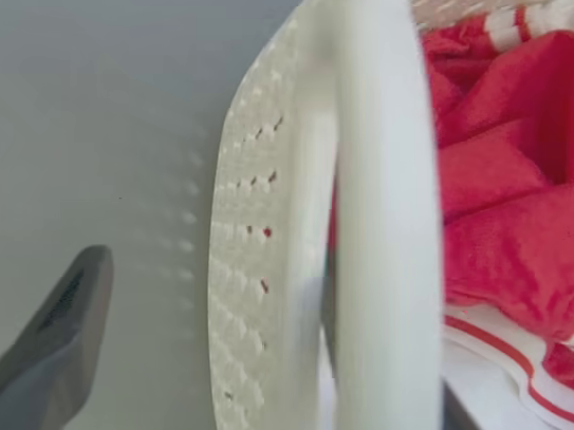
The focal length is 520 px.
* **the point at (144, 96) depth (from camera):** 205 mm
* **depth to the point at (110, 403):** 196 mm
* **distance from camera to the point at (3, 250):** 183 mm
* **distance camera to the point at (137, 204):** 203 mm
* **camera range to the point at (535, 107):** 175 mm
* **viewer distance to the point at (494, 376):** 174 mm
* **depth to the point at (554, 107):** 172 mm
